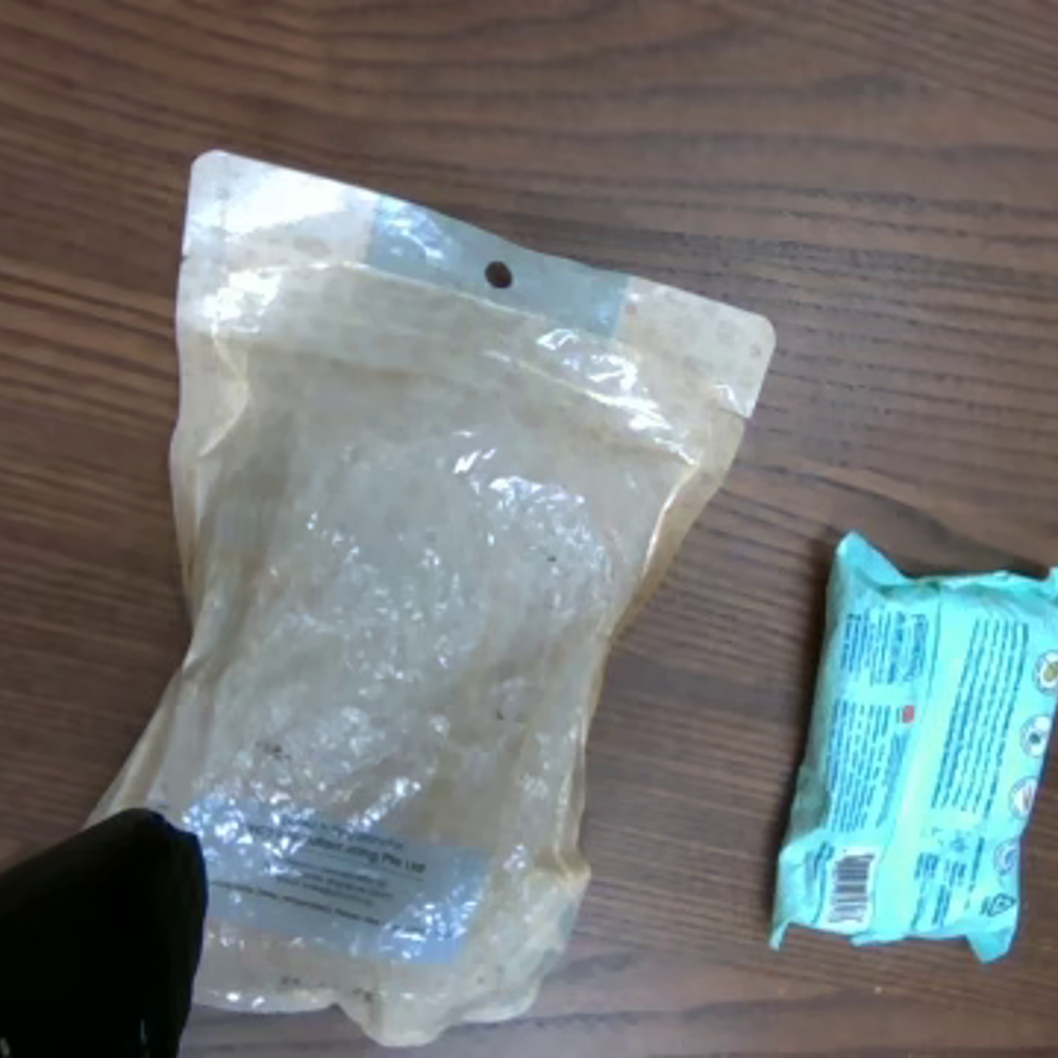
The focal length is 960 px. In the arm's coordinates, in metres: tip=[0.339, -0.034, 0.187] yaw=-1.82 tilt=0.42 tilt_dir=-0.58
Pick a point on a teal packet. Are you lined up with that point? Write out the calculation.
Teal packet: pixel (947, 645)
Spot straight below the gripper: (549, 624)
Error right in the picture ≈ 0.115 m
Error up in the picture ≈ -0.008 m
Picture right, in the arm's axes = (cos(yaw), sin(yaw)) = (cos(-1.82), sin(-1.82)) = (-0.247, -0.969)
Picture up, in the arm's axes = (-sin(yaw), cos(yaw)) = (0.969, -0.247)
Move = error right × picture right + error up × picture up = 0.115 × (-0.247, -0.969) + (-0.008) × (0.969, -0.247) = (-0.036, -0.109) m
Target = tip + move = (0.339, -0.034) + (-0.036, -0.109) = (0.303, -0.143) m
Length of the move = √((-0.036)² + (-0.109)²) = 0.115 m
Lined up (within 0.02 m)? 0.115 ≥ 0.02, so no
